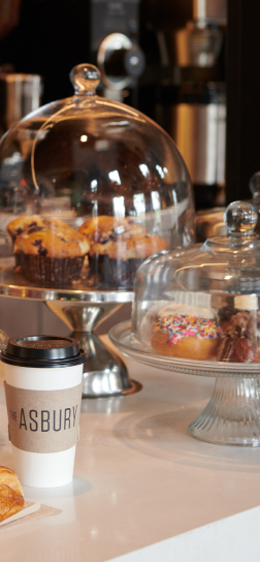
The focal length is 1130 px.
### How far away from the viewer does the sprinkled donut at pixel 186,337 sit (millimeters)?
about 1264 millimeters

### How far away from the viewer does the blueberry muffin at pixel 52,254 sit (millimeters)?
about 1446 millimeters

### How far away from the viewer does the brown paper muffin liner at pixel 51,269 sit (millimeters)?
about 1446 millimeters

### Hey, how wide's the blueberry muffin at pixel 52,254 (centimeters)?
about 9.3 centimeters

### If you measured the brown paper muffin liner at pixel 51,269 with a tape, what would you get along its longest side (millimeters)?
about 77 millimeters

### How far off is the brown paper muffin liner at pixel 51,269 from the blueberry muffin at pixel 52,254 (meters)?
about 0.019 meters

